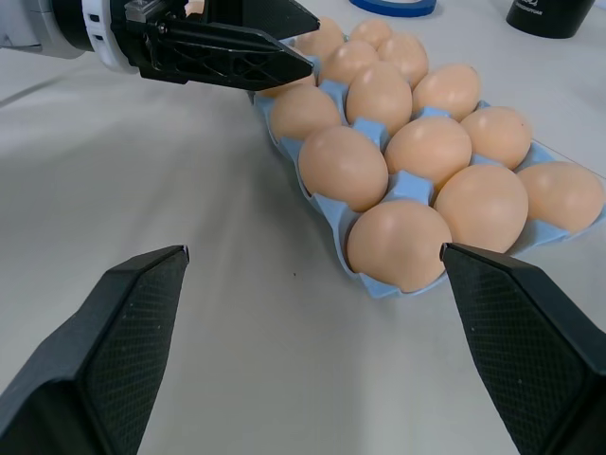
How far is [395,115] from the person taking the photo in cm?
22.9

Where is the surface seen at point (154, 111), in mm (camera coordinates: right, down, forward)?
(-108, -87, 279)

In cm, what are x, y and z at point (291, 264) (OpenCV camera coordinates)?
(-0.4, 1.9, 19.1)

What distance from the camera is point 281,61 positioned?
0.19 m

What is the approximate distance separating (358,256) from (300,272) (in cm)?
3.5

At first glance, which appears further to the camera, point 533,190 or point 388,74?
point 388,74

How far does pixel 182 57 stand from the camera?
0.18 m

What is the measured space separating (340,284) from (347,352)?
0.114 ft

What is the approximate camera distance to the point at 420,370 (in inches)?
6.16

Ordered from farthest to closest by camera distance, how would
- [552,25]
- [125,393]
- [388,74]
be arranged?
[552,25] → [388,74] → [125,393]

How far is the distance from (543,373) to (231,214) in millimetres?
172

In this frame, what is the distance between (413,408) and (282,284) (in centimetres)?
7.7

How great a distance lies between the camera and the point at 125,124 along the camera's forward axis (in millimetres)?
266

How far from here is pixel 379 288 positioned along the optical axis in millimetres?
159

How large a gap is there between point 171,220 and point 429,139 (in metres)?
0.15

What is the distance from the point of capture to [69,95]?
11.37 inches

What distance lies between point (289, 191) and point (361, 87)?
0.08 metres

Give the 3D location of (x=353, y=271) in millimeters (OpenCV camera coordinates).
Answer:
(25, 20, 172)

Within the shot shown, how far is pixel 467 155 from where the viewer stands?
0.642ft

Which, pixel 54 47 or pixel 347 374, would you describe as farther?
pixel 54 47

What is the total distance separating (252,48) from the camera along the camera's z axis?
180 millimetres

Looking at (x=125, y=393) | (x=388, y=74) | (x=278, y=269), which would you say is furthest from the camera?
(x=388, y=74)

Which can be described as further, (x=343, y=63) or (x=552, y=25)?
(x=552, y=25)
